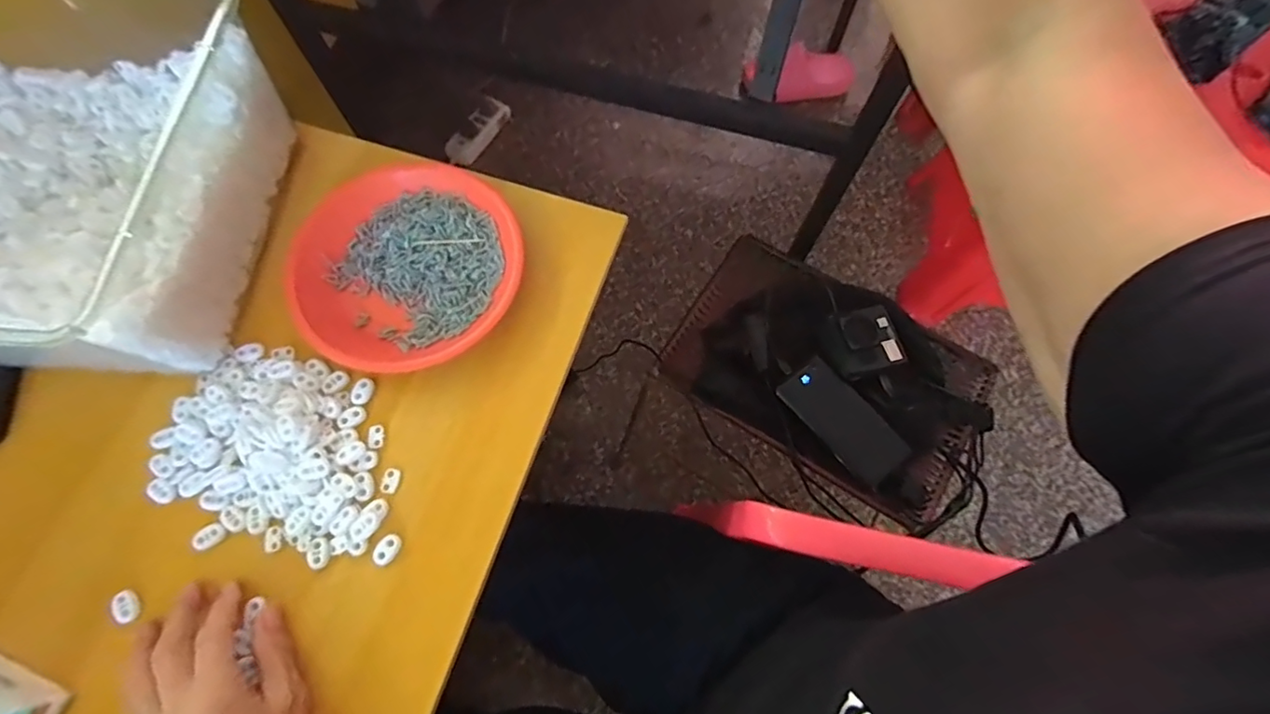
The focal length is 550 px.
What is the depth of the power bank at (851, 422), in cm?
63.2
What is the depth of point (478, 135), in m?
1.16
